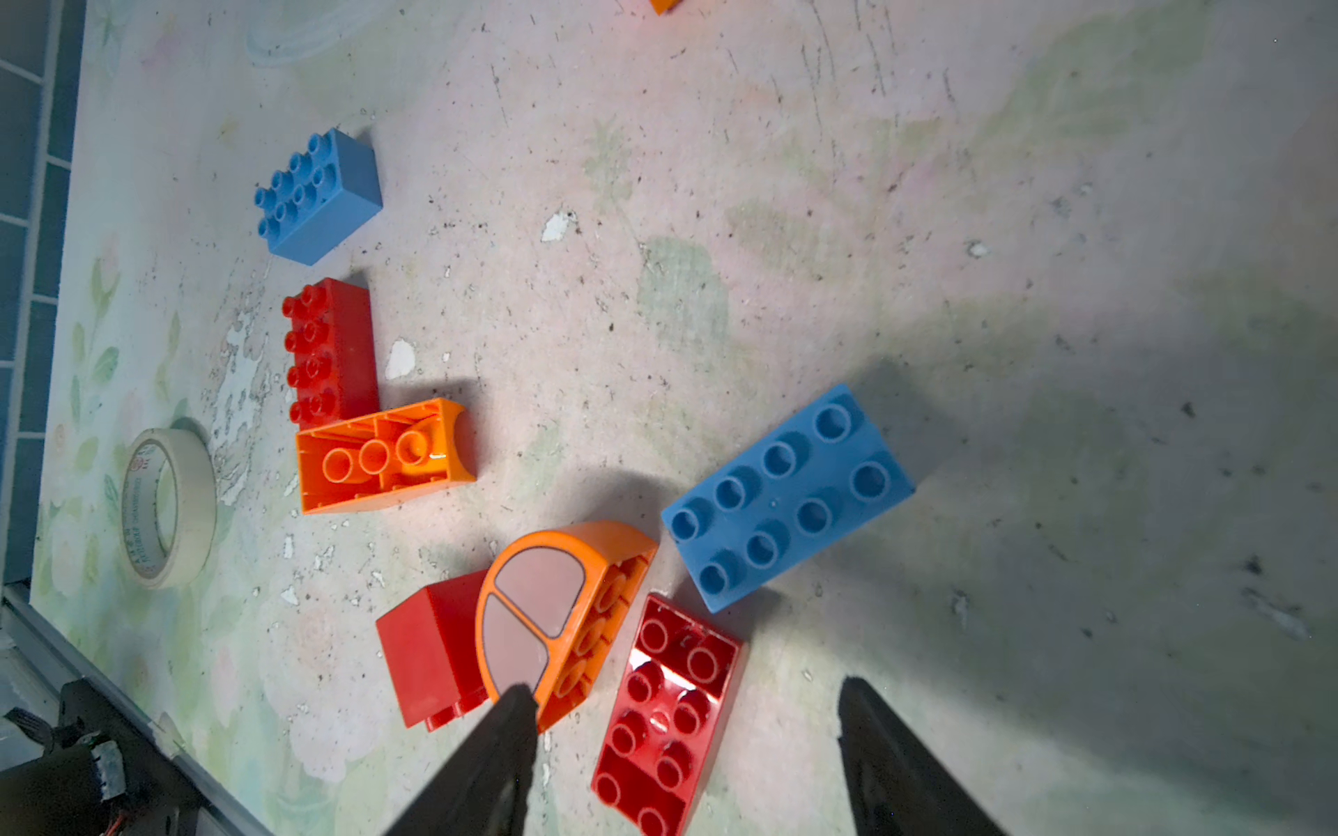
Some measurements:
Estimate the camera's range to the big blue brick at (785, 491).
Estimated at 12.6 cm.
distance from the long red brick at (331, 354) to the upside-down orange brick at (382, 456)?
Approximately 6.0 cm.
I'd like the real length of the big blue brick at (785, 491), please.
It's 6.3 cm long.
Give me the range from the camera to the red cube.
16.6 cm from the camera.
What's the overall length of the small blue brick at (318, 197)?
I'd say 7.2 cm.
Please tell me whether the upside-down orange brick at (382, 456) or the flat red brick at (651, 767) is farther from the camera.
The upside-down orange brick lies farther out.
